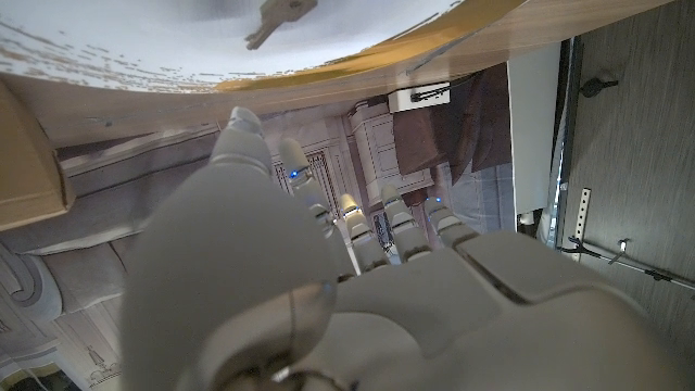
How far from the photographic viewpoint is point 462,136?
28.83 inches

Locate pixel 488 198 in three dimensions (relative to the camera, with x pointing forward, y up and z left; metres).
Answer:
(0.811, 0.016, -0.482)

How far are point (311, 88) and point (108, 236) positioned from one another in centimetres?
68.5

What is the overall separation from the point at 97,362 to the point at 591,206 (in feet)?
8.14

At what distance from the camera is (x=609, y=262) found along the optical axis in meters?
1.51

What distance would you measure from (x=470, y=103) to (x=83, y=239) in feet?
3.68

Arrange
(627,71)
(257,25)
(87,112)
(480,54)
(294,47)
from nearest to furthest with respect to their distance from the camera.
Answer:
(257,25) → (294,47) → (87,112) → (480,54) → (627,71)

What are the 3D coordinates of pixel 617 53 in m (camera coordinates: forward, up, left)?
(1.201, 0.684, -1.356)

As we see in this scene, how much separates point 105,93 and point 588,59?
2.00 metres

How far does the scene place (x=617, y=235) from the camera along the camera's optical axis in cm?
144.1

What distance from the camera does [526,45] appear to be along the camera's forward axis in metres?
0.35

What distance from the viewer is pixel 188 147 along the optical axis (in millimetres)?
610

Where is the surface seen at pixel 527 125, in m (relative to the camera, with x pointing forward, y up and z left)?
(1.508, 0.447, -1.142)

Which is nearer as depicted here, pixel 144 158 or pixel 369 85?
pixel 369 85

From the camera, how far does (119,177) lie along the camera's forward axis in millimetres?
613

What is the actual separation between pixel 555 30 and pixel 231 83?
37.4 cm

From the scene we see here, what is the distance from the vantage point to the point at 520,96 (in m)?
1.45

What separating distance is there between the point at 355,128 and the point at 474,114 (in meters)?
0.36

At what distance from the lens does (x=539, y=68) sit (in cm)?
141.7

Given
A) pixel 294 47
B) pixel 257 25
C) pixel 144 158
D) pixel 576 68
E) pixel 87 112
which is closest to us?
pixel 257 25

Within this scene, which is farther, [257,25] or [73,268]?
[73,268]

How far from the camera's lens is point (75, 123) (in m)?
0.34

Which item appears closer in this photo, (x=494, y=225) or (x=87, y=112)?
(x=87, y=112)
